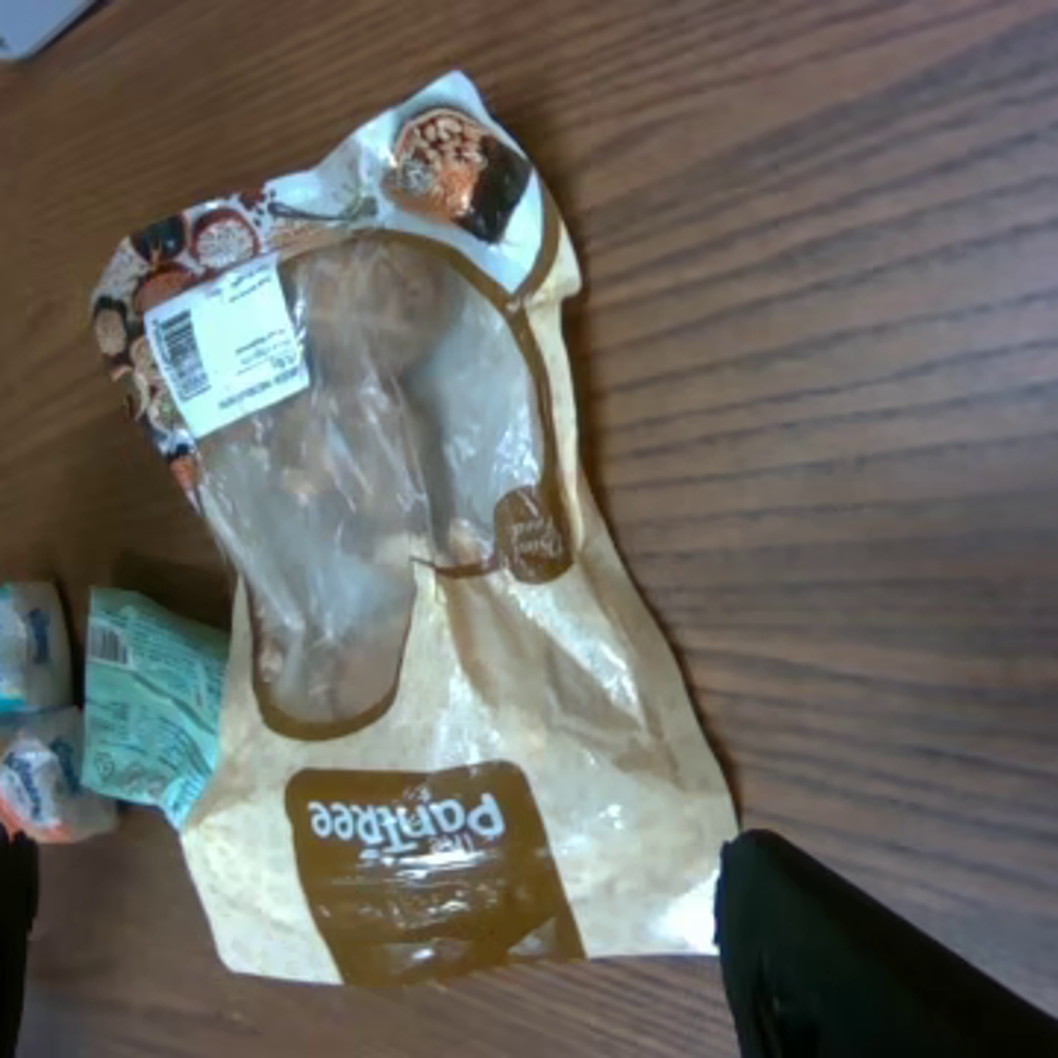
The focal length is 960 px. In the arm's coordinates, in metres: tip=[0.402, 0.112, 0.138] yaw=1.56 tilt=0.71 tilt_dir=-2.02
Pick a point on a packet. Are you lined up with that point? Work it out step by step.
Packet: at (465, 812)
Going straight down, the gripper lands at: (809, 611)
Error right in the picture ≈ -0.065 m
Error up in the picture ≈ -0.052 m
Picture right, in the arm's axes = (cos(yaw), sin(yaw)) = (cos(1.56), sin(1.56)) = (0.011, 1.000)
Picture up, in the arm's axes = (-sin(yaw), cos(yaw)) = (-1.000, 0.011)
Move = error right × picture right + error up × picture up = -0.065 × (0.011, 1.000) + (-0.052) × (-1.000, 0.011) = (0.051, -0.066) m
Target = tip + move = (0.402, 0.112) + (0.051, -0.066) = (0.453, 0.046) m
Distance to move = √(0.051² + (-0.066)²) = 0.083 m
Lined up (within 0.02 m)? 0.083 ≥ 0.02, so no
